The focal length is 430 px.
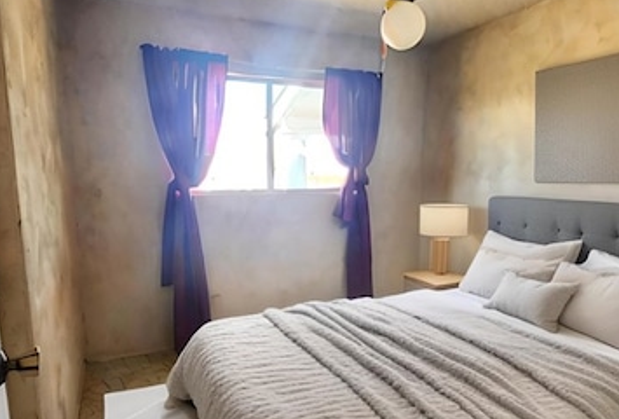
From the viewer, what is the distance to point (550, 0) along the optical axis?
111 inches

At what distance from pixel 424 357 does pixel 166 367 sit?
6.63 feet

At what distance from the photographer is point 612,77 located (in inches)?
98.7

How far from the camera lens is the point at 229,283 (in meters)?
3.52

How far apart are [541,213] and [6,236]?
296 centimetres

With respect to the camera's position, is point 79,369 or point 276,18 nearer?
point 79,369

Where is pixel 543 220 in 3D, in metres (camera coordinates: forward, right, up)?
(2.90, 1.58, -0.07)

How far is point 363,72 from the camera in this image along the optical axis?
370 cm

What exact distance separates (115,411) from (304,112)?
255 centimetres

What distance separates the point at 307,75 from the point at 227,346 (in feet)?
7.80

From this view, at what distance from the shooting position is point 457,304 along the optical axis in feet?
8.65

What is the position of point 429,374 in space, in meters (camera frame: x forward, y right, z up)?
(1.65, 0.46, -0.61)

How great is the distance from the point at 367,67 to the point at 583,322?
258 cm

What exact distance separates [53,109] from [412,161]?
2937mm

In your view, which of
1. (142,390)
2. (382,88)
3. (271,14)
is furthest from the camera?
(382,88)

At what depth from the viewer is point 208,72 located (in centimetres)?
321

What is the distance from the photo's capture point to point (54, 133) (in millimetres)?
2422

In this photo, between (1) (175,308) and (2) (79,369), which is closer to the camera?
(2) (79,369)

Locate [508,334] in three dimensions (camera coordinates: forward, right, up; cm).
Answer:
(205, 94, -58)

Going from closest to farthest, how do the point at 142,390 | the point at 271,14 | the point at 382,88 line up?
the point at 142,390 → the point at 271,14 → the point at 382,88

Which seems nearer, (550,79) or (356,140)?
(550,79)

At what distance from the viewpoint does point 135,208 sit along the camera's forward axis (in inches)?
127

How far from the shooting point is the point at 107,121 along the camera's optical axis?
3064 millimetres
